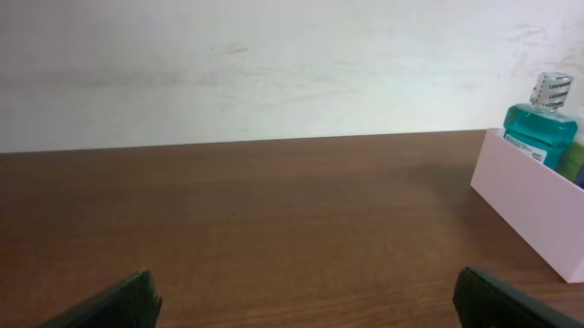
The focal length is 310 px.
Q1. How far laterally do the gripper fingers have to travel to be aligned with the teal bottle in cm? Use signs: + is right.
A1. 26.5

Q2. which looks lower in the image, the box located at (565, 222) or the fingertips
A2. the fingertips

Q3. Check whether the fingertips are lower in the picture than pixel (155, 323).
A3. no

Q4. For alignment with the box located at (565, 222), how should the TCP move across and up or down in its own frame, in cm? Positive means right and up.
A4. 25.8, -10.9

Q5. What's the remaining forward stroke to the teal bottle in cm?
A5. 27.0

